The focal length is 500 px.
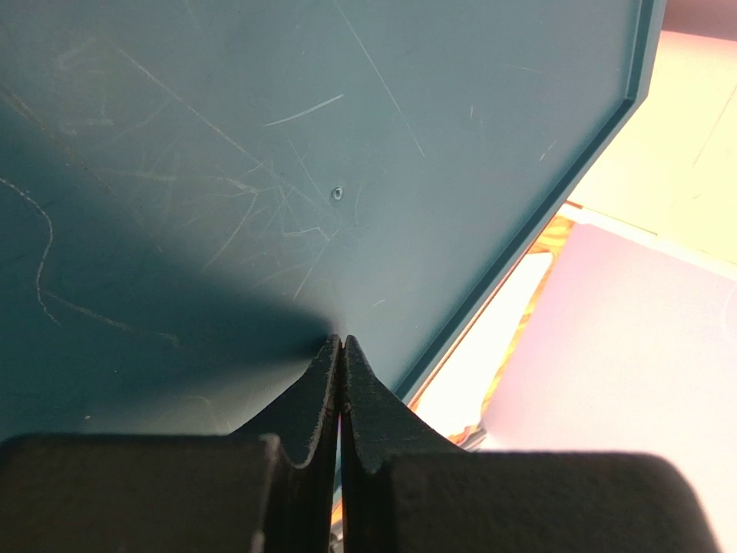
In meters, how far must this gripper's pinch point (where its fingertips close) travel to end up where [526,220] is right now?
0.12

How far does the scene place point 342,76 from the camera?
102 mm

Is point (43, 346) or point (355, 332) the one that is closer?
point (43, 346)

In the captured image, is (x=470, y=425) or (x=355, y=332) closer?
(x=355, y=332)

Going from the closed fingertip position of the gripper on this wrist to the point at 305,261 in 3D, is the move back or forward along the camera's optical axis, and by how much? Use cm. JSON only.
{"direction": "back", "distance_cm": 2.8}

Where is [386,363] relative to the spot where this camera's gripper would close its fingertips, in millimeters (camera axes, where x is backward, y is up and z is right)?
(-36, -12, 16)

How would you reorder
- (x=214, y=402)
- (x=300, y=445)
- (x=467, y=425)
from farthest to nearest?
(x=467, y=425)
(x=214, y=402)
(x=300, y=445)

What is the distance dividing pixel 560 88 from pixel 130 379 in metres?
0.17

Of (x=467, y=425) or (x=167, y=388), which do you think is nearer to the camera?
(x=167, y=388)

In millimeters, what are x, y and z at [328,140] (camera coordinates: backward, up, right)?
(-108, 30, -9)

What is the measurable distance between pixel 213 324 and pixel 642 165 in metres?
0.51

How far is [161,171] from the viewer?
81mm

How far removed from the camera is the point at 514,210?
0.682ft

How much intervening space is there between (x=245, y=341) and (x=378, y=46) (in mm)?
72

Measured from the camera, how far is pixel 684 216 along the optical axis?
19.07 inches

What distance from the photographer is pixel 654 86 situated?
485 mm

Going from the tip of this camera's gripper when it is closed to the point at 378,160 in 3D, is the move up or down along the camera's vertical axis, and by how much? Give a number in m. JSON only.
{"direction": "up", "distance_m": 0.049}

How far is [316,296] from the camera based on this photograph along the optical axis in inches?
5.16

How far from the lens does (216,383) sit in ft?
0.38

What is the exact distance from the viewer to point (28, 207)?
0.07m

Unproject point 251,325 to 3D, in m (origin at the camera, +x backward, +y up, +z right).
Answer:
(-0.116, -0.012, -0.028)

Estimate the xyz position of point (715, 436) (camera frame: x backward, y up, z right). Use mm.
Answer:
(-758, -237, 511)

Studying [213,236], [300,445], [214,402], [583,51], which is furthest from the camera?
[583,51]

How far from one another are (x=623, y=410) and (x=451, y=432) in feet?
0.91

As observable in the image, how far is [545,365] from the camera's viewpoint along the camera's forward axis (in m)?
0.88

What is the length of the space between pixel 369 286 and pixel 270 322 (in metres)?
0.04

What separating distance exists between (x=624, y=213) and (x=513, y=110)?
40.5cm
